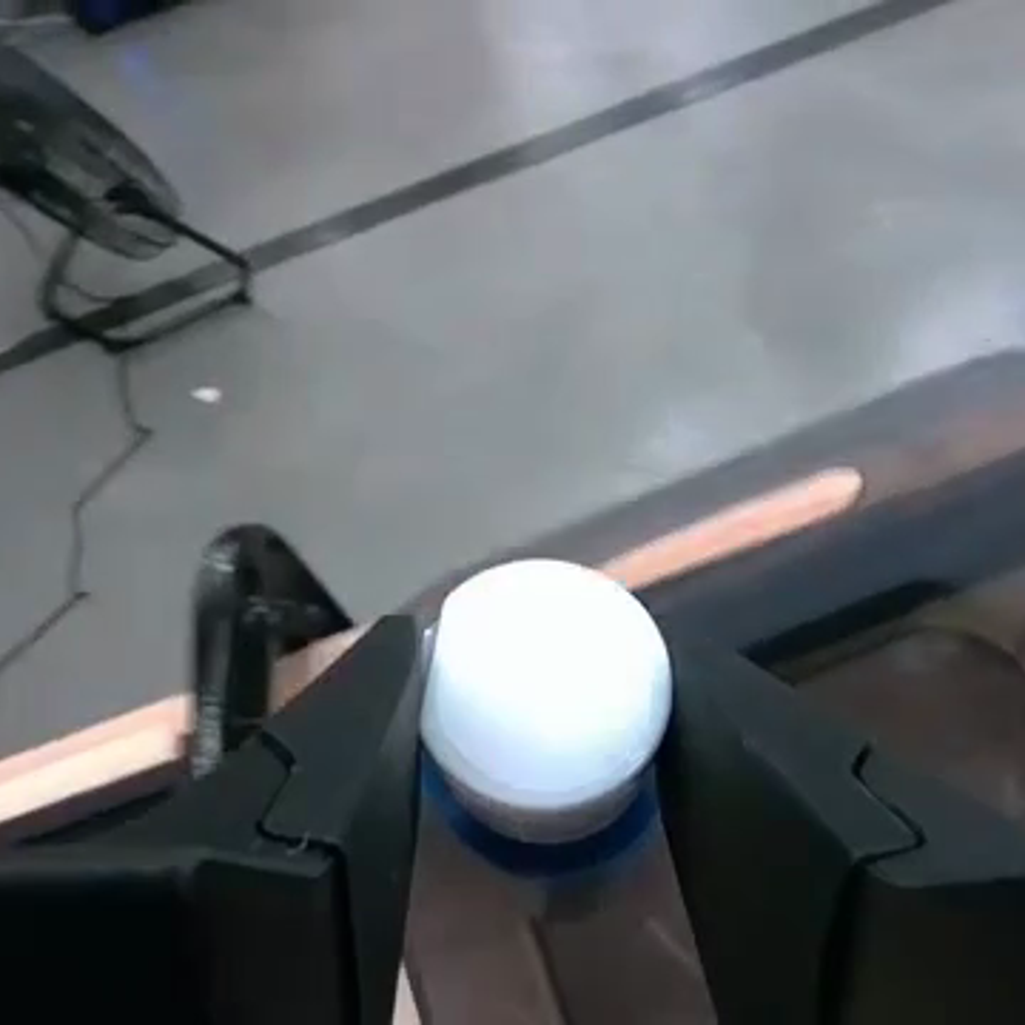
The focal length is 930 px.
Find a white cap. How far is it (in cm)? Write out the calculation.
Pixel: (548, 687)
Opposite edges: (524, 837), (570, 565)
Span in pixels = √((570 − 524)² + (837 − 565)²) = 276 px
Real span ≈ 2.8 cm
Distance from the camera = focal length × real span / span in pixels = 930 × 2.8 / 276 = 9.4 cm
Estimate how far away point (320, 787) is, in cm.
6.7
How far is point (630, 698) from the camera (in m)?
0.09
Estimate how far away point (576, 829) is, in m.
0.09
